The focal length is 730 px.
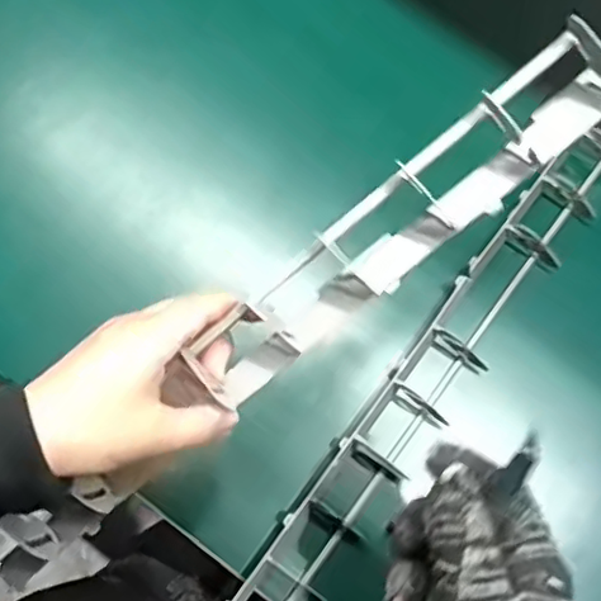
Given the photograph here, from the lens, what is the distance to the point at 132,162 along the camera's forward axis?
0.743 metres

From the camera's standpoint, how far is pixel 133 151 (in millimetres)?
741

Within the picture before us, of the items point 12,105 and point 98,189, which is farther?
point 98,189

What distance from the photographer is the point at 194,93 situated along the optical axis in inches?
29.53

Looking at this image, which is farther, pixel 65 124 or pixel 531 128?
pixel 65 124

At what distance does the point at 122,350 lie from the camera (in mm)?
348

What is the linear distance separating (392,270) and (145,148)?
45.5 centimetres

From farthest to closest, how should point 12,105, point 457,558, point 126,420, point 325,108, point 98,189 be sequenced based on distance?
point 325,108 > point 98,189 > point 12,105 > point 126,420 > point 457,558

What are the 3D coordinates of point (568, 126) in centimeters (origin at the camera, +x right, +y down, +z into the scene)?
(12.5, -8.1, 34.5)

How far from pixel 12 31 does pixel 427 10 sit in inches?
16.67

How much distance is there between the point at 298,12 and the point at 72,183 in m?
0.287

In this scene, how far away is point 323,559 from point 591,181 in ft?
1.099

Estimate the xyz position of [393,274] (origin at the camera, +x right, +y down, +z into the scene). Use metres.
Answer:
(0.046, -0.013, 0.362)

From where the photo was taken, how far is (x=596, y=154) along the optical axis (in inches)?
21.27

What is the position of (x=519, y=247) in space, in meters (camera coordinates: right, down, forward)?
(0.159, -0.038, 0.533)

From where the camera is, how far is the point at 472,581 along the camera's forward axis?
29.0 cm

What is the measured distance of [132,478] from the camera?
1.320 feet

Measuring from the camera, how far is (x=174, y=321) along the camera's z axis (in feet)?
1.164

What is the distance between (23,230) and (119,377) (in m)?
0.420

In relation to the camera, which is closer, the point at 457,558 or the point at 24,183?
the point at 457,558

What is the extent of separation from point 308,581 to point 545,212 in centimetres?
31.3

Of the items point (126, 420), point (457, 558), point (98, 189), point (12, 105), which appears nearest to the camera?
point (457, 558)

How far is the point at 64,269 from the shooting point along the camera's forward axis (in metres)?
0.742
